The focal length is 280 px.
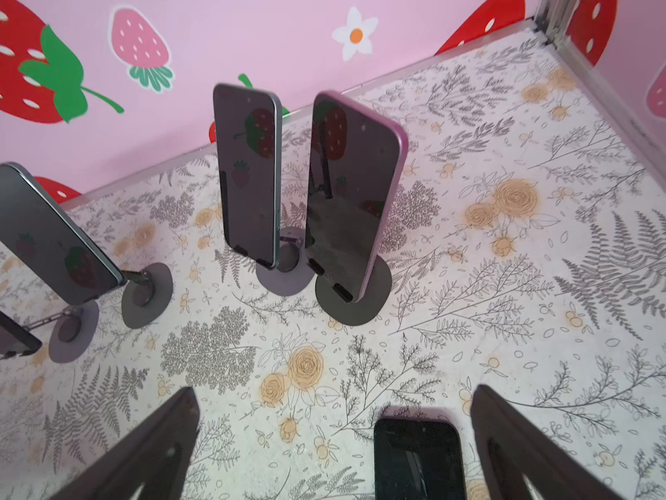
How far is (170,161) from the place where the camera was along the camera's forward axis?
19.76 inches

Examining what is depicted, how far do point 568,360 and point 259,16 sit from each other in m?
0.482

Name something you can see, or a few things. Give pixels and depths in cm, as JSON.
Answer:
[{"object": "pink-edged phone", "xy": [351, 191], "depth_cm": 18.6}]

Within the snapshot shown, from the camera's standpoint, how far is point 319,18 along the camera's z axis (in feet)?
1.193

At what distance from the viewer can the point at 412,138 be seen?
1.191 ft

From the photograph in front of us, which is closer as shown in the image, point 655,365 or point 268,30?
point 655,365

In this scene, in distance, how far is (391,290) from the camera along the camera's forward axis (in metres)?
0.300

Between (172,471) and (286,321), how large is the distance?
0.238m

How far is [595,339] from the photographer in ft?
0.783

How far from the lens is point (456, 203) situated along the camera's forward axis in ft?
1.034

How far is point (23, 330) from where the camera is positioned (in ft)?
1.077

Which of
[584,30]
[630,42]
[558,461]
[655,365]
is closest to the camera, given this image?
[558,461]

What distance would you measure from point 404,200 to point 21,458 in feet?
1.821

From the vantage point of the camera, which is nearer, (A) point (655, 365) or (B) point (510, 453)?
(B) point (510, 453)

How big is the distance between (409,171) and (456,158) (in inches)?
2.22

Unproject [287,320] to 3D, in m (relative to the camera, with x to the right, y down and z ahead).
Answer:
(-0.052, 0.075, 0.321)

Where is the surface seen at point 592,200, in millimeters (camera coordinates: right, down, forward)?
(260, -46, 278)

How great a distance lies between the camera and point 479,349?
0.851 feet
